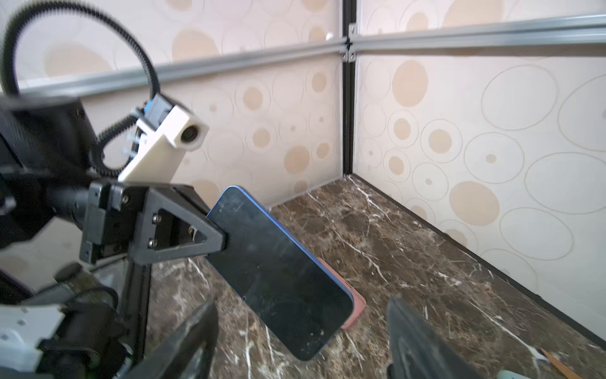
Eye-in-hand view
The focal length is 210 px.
Input: Side offset from my fingertips to the dark phone?
Output: left 1.9 centimetres
Input: Sideways distance, fingertips to the pink phone case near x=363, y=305?
Output: right 12.7 centimetres
Input: With 10 centimetres more along my pointing direction, would I still be short of the pink phone case? Write 1 for yes and 0 for no.
Output: 1
Input: What is the forward (approach-axis) distance from the jaw tips to the dark phone?
Output: 6.6 centimetres
